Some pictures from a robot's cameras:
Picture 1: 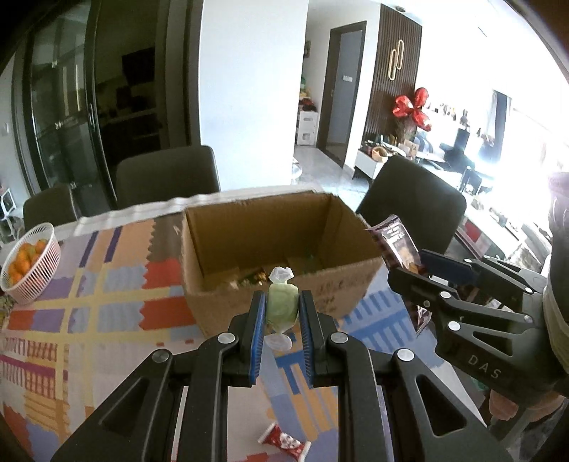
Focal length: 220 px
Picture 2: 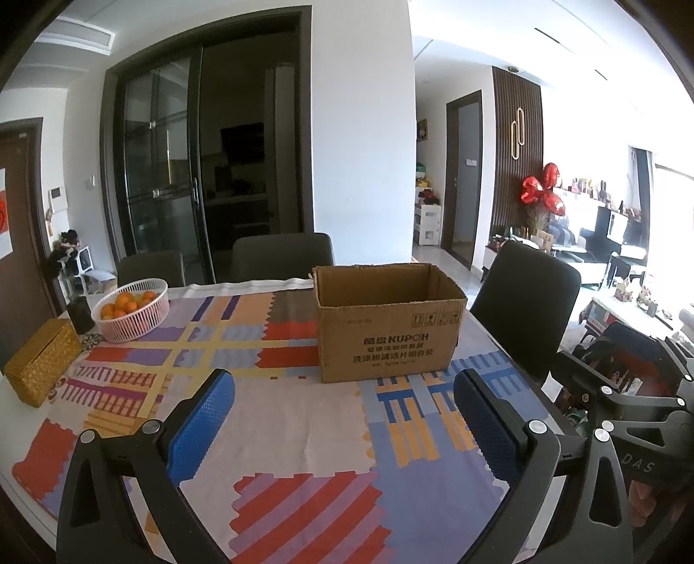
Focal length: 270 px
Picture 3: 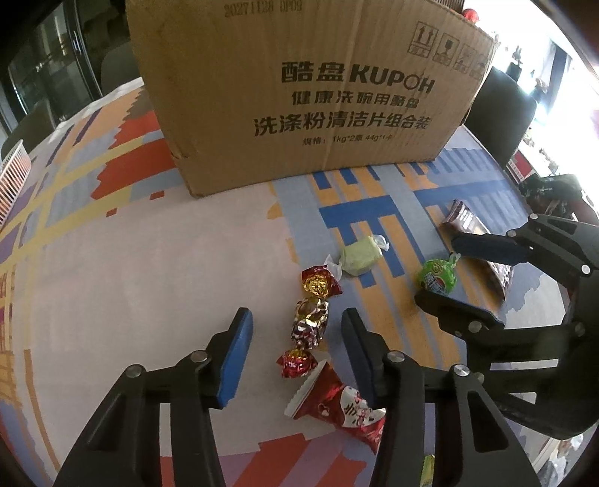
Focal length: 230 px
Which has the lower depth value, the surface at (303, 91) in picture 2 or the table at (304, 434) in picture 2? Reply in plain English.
In the depth comparison of the surface at (303, 91) in picture 2 and the table at (304, 434) in picture 2, the closer one is the table at (304, 434) in picture 2.
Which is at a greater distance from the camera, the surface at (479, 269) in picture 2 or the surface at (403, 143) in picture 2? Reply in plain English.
When the surface at (479, 269) in picture 2 and the surface at (403, 143) in picture 2 are compared by camera distance, the farther is the surface at (479, 269) in picture 2.
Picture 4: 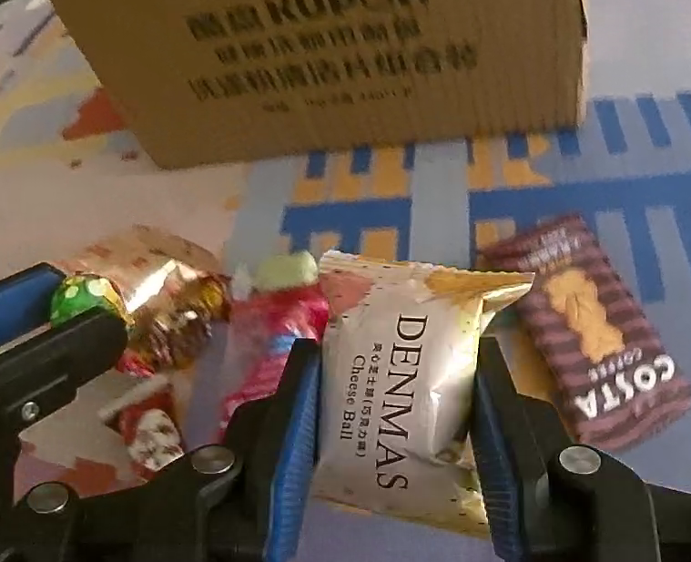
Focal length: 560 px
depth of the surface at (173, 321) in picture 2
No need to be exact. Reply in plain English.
The surface at (173, 321) in picture 2 sits 0.6 m from the camera.
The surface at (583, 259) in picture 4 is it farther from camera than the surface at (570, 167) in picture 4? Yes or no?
No
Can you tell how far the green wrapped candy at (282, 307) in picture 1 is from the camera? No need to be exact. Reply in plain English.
Seen from the camera, the green wrapped candy at (282, 307) in picture 1 lies at a depth of 0.1 m.
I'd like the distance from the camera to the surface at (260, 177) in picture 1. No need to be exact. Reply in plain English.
Looking through the camera, the surface at (260, 177) in picture 1 is about 1.4 m away.
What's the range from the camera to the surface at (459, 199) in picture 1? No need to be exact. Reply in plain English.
The camera sees the surface at (459, 199) in picture 1 at a depth of 0.5 m.
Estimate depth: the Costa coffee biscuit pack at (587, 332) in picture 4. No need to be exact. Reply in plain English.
The estimated depth of the Costa coffee biscuit pack at (587, 332) in picture 4 from the camera is 0.2 m.
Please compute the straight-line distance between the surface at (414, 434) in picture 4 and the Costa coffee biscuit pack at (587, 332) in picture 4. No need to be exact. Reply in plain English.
Taking depth into account, the surface at (414, 434) in picture 4 and the Costa coffee biscuit pack at (587, 332) in picture 4 are 0.1 m apart.
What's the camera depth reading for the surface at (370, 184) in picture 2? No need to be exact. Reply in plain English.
The scene depth at the surface at (370, 184) in picture 2 is 1.4 m.
